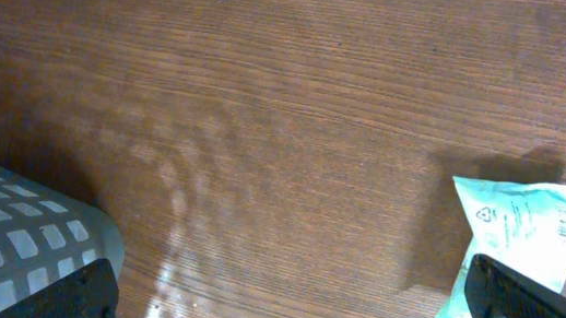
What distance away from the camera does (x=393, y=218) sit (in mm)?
260

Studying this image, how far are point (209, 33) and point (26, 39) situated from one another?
187mm

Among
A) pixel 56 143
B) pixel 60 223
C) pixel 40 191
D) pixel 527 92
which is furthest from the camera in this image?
pixel 56 143

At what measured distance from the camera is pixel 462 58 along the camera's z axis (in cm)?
24.4

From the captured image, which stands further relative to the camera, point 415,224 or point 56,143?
point 56,143

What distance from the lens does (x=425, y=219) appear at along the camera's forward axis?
0.835 feet

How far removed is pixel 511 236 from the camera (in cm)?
20.3

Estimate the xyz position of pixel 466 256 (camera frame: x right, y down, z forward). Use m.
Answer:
(0.125, 0.066, 0.238)

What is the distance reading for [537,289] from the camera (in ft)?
0.246

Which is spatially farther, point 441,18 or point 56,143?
point 56,143

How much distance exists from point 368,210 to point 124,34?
0.255 meters

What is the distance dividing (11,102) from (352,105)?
322 mm

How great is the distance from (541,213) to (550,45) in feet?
0.379

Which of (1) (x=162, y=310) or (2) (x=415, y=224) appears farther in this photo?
(1) (x=162, y=310)

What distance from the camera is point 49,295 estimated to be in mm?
74

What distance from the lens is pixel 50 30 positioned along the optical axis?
0.329 metres

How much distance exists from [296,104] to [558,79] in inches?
7.13

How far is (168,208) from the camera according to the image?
30.5cm

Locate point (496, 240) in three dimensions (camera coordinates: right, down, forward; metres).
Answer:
(0.127, 0.049, 0.206)

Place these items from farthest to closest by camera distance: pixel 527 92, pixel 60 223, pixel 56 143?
pixel 56 143, pixel 60 223, pixel 527 92

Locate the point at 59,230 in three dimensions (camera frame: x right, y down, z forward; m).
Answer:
(-0.155, 0.049, 0.250)

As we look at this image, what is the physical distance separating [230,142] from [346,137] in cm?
9.4

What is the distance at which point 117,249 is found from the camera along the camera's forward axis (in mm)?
306
